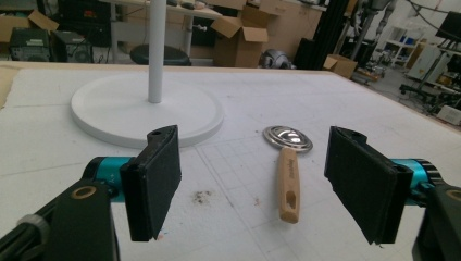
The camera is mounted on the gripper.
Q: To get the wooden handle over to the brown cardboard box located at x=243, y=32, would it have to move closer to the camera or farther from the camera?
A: farther
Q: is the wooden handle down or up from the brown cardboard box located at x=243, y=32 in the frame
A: down
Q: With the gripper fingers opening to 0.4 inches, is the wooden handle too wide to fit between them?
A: yes
